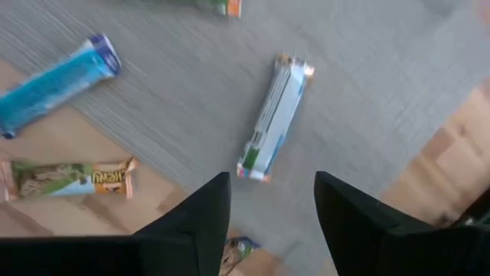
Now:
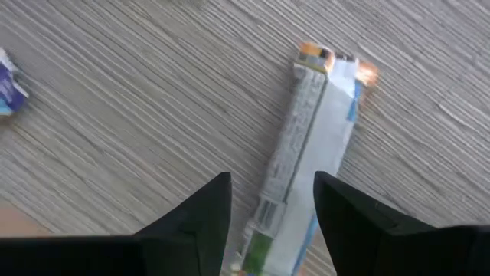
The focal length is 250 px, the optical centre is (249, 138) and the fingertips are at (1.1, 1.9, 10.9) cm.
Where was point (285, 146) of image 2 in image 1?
[268, 105]
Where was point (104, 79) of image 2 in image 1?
[170, 63]
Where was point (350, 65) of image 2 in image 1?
[301, 68]
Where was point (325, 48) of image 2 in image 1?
[290, 58]
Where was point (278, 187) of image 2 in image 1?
[263, 124]
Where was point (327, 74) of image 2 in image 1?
[290, 71]
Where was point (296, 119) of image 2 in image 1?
[274, 92]
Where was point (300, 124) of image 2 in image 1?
[276, 95]
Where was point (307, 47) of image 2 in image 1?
[282, 55]
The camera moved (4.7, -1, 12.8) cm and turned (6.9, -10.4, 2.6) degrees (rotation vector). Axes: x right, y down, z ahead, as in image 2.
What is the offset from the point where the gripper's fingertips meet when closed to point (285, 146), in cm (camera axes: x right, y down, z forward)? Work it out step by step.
Match in image 1: (268, 105)
Lens distortion: small
With the camera's turn undone = (268, 105) rotated by (-6.9, 10.4, -2.6) degrees = (314, 133)
Parallax in x = 314 − 285 = 29 px
Pixels from centre = 314 − 249 = 65 px
Depth = (focal length × move right − pixels from centre × move ahead) ÷ parallax = (250 × 4.7 − 65 × 12.8) ÷ 29 = (1175 − 832) ÷ 29 = 343 ÷ 29 = 11.8 cm
Right of the camera = (x − centre x) × depth ÷ focal length = (285 − 249) × 11.8 ÷ 250 = 1.7 cm
Down from the camera = (y − centre y) × depth ÷ focal length = (146 − 138) × 11.8 ÷ 250 = 0.4 cm
Offset = (right, down, depth) − fingertips = (1.7, 0.4, 11.8) − (1.1, 1.9, 10.9) = (0.6, -1.5, 0.9) cm
Between the fingers? no
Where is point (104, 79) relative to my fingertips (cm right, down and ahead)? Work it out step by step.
Match in image 1: (170, 63)
Lens distortion: small
With the camera's turn undone = (170, 63) rotated by (-6.9, 10.4, -2.6) degrees = (217, 100)
Parallax in x = 217 − 104 = 113 px
Pixels from centre = 217 − 249 = -32 px
Depth = (focal length × move right − pixels from centre × move ahead) ÷ parallax = (250 × 4.7 − (-32) × 12.8) ÷ 113 = (1175 − (-409.6)) ÷ 113 = 1584.6 ÷ 113 = 14.0 cm
Right of the camera = (x − centre x) × depth ÷ focal length = (104 − 249) × 14.0 ÷ 250 = -8.1 cm
Down from the camera = (y − centre y) × depth ÷ focal length = (79 − 138) × 14.0 ÷ 250 = -3.3 cm
Offset = (right, down, depth) − fingertips = (-8.1, -3.3, 14.0) − (1.1, 1.9, 10.9) = (-9.2, -5.2, 3.1) cm
Between the fingers? no
